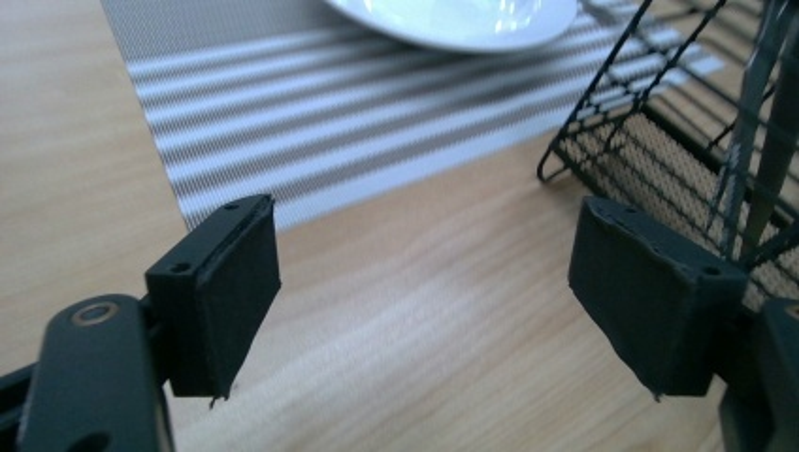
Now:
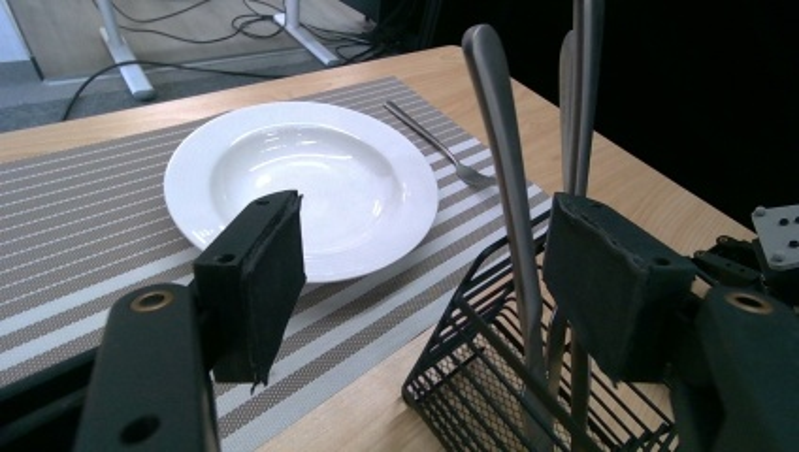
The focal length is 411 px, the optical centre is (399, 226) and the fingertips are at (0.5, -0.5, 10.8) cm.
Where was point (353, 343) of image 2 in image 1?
[475, 126]
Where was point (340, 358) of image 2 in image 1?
[465, 136]
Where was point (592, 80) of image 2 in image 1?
out of view
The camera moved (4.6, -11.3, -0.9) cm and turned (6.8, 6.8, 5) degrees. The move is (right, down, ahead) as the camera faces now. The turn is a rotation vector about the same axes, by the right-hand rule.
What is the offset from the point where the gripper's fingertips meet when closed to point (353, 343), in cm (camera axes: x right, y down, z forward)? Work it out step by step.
Same point in image 1: (475, 126)
Lens distortion: small
With the camera's turn undone = (475, 126) rotated by (-6.8, -6.8, -5) degrees = (418, 174)
Shift in y = 174 - 343 = -169 px
Pixels from centre = 174 - 226 = -52 px
Depth = (focal length * move down - pixels from centre * move ahead) / shift = (411 * (-11.3) - (-52) * (-0.9)) / (-169) = (-4644.3 - 46.8) / (-169) = -4691.1 / (-169) = 27.8 cm
Right of the camera = (x - centre x) * depth / focal length = (353 - 399) * 27.8 / 411 = -3.1 cm
Down from the camera = (y - centre y) * depth / focal length = (343 - 226) * 27.8 / 411 = 7.9 cm
Offset = (right, down, depth) - fingertips = (-3.1, 7.9, 27.8) - (0.5, -0.5, 10.8) = (-3.6, 8.4, 17.0) cm
Between the fingers? no
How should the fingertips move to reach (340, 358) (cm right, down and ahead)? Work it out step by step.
Same point in image 1: (465, 136)
Lens distortion: small
With the camera's turn undone = (465, 136) rotated by (-6.8, -6.8, -5) degrees = (409, 184)
Shift in y = 184 - 358 = -174 px
Pixels from centre = 184 - 226 = -42 px
Depth = (focal length * move down - pixels from centre * move ahead) / shift = (411 * (-11.3) - (-42) * (-0.9)) / (-174) = (-4644.3 - 37.8) / (-174) = -4682.1 / (-174) = 26.9 cm
Right of the camera = (x - centre x) * depth / focal length = (340 - 399) * 26.9 / 411 = -3.9 cm
Down from the camera = (y - centre y) * depth / focal length = (358 - 226) * 26.9 / 411 = 8.6 cm
Offset = (right, down, depth) - fingertips = (-3.9, 8.6, 26.9) - (0.5, -0.5, 10.8) = (-4.4, 9.1, 16.1) cm
Between the fingers? no
